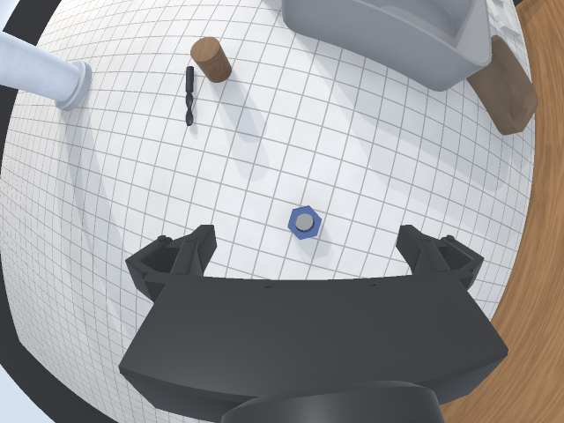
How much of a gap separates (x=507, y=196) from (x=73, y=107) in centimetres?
70.6

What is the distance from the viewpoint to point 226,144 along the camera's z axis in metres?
0.258

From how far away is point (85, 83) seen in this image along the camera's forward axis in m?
0.244

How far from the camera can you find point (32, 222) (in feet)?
0.928

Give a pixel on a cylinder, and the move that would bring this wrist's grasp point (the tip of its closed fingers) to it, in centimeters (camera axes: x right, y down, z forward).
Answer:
(211,59), offset (-8.5, -16.7, 7.5)

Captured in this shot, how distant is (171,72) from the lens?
0.251 metres

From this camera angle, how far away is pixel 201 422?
305mm

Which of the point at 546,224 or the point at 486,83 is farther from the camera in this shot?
the point at 546,224

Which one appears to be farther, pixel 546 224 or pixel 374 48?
pixel 546 224

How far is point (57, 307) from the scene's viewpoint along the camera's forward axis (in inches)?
11.69

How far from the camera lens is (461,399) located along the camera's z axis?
34.0 centimetres

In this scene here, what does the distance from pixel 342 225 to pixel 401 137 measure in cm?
12.8

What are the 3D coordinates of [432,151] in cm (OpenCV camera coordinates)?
(18.8, -7.6, 24.9)

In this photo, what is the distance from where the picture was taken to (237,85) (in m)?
0.251

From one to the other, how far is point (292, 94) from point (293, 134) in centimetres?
4.9

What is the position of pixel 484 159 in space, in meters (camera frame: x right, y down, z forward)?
(0.289, -0.074, 0.246)

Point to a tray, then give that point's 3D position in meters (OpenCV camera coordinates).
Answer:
(505, 90), at (0.369, -0.200, 0.228)

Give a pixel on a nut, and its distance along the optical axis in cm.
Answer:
(305,232), 25.1 cm

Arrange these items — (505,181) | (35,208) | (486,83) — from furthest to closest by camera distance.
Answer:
(35,208) → (505,181) → (486,83)

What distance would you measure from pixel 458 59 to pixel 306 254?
279 millimetres
